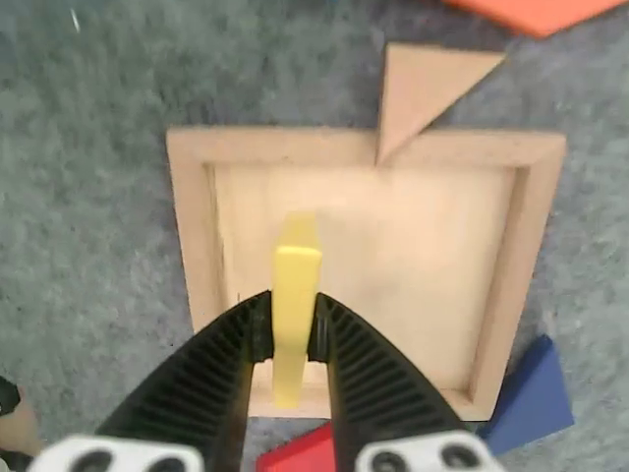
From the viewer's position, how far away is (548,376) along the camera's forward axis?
0.200 meters

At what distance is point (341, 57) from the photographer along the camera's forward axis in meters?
0.146

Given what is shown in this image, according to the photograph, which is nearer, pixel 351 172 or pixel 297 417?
pixel 351 172

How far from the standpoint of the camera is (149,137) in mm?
150

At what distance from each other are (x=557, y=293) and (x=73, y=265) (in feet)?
0.667

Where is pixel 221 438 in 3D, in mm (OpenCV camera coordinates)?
(-16, 37, 80)

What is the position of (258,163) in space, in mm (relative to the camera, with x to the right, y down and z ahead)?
(-18, -23, 154)

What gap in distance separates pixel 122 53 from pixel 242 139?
45 mm

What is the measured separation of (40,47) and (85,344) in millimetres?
116

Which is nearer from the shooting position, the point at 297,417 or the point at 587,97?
the point at 587,97

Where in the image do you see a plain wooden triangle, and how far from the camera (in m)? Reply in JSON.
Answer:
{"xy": [423, 83], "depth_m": 0.143}

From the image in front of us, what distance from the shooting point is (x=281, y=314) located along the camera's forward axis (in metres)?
0.117

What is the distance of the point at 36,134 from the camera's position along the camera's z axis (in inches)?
5.76

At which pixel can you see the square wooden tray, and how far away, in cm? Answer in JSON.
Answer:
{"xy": [364, 147], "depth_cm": 15.2}

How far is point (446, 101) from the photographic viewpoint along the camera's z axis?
0.146 m

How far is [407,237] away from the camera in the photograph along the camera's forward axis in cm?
17.4

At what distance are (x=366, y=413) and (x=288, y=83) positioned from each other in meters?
0.103

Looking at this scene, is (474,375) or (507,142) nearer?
(507,142)

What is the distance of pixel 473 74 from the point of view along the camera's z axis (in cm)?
14.5
